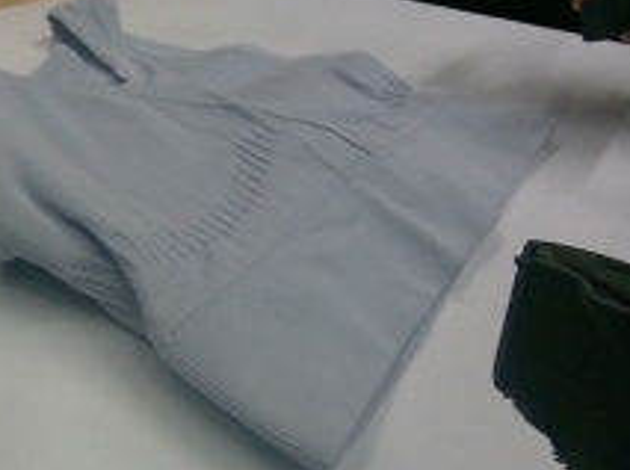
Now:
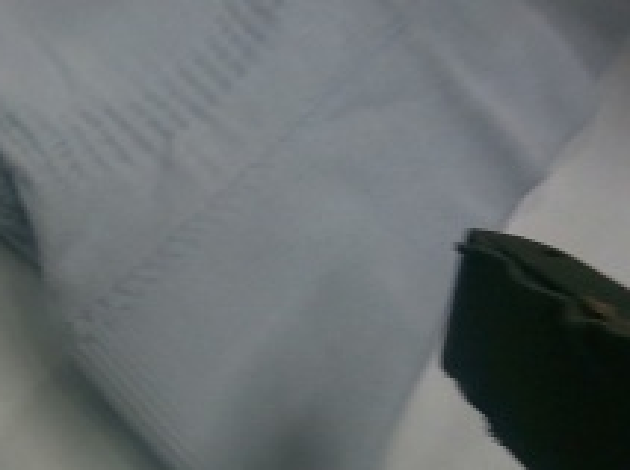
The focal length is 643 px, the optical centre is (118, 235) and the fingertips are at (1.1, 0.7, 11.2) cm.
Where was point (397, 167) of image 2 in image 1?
[357, 260]
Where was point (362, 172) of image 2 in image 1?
[333, 264]
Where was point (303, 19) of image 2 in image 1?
[281, 181]
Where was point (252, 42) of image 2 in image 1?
[252, 196]
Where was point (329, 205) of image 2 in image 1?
[314, 282]
